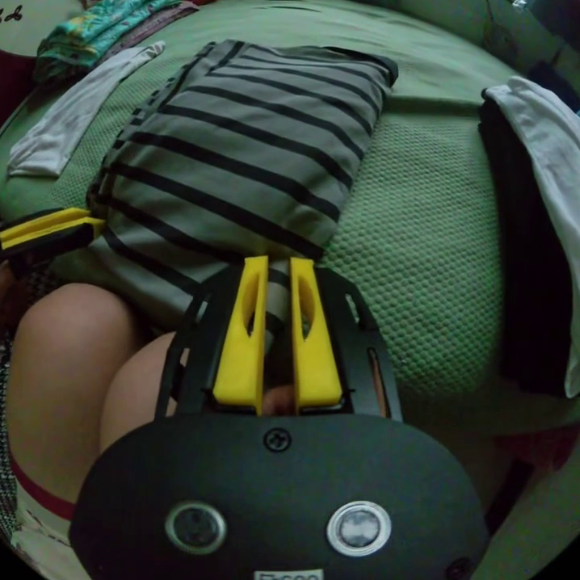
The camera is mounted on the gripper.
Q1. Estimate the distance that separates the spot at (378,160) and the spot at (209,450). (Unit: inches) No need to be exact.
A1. It's about 11 in.

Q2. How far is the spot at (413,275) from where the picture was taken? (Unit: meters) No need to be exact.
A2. Roughly 0.18 m from the viewpoint.

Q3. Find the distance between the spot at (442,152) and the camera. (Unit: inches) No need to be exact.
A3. Its depth is about 8 in.

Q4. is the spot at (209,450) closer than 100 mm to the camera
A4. Yes

